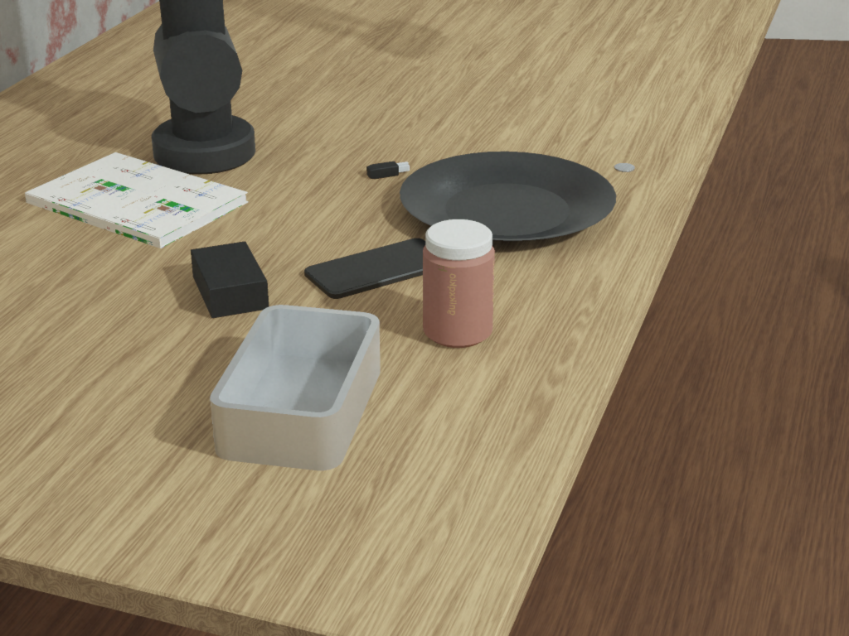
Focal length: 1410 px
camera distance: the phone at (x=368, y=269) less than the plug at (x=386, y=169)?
Yes.

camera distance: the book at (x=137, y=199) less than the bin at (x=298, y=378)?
No.

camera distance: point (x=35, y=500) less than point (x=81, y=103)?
Yes.

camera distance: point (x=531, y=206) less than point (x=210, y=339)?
No.

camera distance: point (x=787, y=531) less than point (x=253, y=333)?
No.

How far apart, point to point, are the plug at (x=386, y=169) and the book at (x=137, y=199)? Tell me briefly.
roughly 0.31 metres

